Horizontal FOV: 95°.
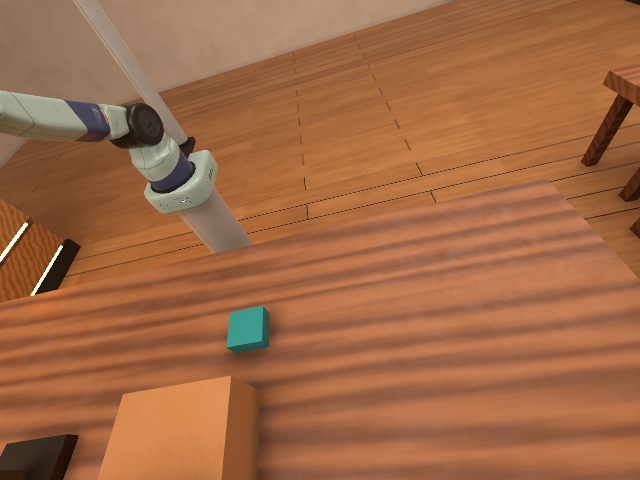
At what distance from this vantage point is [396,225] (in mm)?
667

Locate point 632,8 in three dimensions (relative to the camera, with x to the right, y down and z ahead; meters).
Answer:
(2.612, -1.935, 2.449)

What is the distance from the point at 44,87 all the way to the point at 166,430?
523.0 centimetres

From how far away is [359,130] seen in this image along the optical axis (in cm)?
230.0

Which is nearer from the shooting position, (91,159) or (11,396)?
(11,396)

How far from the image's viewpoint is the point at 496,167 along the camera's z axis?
173.7 cm

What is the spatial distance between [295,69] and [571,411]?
3.698m

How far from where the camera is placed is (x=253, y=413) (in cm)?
47.4

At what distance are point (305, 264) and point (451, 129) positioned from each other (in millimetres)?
1872

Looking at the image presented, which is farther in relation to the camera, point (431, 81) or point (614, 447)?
point (431, 81)

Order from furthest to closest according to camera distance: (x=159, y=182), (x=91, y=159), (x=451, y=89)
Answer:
(x=91, y=159) > (x=451, y=89) > (x=159, y=182)

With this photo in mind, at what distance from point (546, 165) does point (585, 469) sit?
1.754 meters

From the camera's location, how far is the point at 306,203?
1933mm

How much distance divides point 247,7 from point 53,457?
13.635ft

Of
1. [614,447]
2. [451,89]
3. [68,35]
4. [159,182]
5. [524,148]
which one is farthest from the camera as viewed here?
[68,35]

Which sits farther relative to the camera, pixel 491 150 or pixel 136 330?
pixel 491 150

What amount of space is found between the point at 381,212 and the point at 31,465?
159.9 centimetres

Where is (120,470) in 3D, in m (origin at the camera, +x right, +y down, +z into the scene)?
(-0.265, 0.306, 0.389)

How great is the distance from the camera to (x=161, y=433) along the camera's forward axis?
0.406 m

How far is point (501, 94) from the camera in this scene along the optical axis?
2.155 m

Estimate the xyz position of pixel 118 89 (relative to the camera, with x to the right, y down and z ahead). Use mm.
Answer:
(-2660, -1986, 3867)

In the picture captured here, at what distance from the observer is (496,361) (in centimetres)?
46.0

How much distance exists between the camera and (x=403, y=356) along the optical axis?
0.496 m
